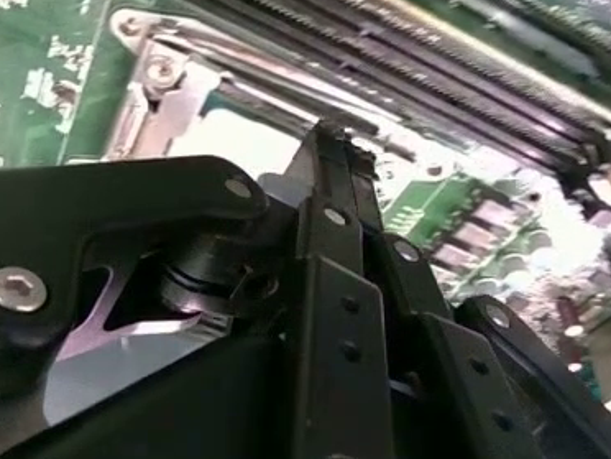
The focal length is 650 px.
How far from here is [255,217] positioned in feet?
0.35

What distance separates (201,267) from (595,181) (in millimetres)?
118

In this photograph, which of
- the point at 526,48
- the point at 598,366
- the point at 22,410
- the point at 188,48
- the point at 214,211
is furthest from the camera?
the point at 598,366

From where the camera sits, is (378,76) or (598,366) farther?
(598,366)

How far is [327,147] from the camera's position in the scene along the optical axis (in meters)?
0.15

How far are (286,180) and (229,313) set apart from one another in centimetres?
3.8

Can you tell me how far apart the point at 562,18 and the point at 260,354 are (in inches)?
4.73

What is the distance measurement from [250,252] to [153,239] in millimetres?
19

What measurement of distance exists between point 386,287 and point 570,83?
0.06 metres

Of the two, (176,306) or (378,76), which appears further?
(378,76)

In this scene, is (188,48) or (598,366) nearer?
(188,48)

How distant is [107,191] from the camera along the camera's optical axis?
0.09 meters

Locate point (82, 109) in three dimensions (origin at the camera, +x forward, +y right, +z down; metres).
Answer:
(0.187, -0.065, -0.035)

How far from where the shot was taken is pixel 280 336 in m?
0.09

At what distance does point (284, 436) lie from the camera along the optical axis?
0.221 feet

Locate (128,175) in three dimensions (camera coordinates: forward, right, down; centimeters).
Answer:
(10.0, -2.7, -0.8)

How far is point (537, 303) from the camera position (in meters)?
0.23

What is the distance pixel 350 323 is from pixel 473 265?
14.1 cm

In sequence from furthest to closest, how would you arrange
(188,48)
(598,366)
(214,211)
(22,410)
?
(598,366), (188,48), (214,211), (22,410)

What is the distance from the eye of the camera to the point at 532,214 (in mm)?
202

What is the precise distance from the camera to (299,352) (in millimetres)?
78

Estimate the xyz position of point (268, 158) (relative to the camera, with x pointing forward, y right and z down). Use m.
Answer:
(0.185, -0.011, -0.020)

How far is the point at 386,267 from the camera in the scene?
117 mm
